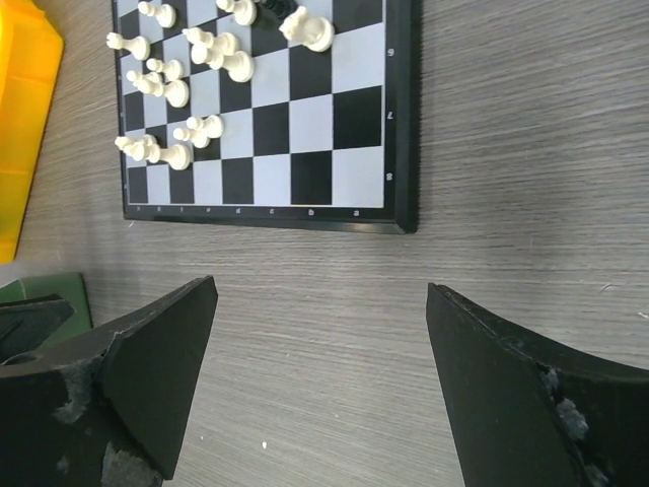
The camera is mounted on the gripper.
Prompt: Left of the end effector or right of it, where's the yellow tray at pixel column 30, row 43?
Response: left

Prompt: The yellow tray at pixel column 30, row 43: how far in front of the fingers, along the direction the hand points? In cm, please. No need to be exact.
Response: approximately 33 cm

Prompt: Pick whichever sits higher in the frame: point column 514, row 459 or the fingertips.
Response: the fingertips

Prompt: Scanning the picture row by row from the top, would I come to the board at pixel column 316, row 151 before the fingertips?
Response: yep

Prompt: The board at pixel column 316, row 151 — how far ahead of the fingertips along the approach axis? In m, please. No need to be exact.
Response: approximately 0.11 m

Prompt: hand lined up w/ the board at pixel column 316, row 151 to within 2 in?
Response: yep

